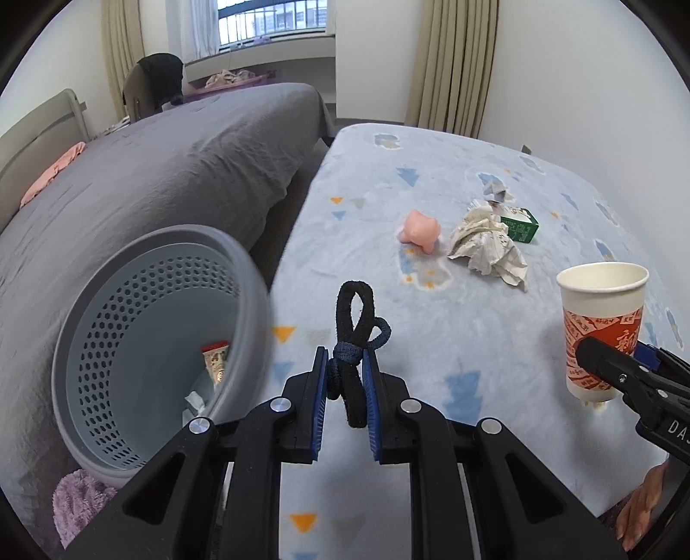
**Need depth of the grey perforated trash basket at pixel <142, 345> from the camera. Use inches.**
The camera is 11.1 in from the grey perforated trash basket at pixel <142, 345>.

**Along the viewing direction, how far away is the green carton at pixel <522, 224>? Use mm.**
That's 243 mm.

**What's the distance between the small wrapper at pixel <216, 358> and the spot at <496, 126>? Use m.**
It comes to 1.804 m.

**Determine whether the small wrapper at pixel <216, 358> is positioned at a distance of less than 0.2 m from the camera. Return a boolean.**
False

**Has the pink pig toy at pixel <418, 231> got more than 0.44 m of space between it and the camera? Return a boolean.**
False

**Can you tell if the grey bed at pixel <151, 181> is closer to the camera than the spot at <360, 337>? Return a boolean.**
False

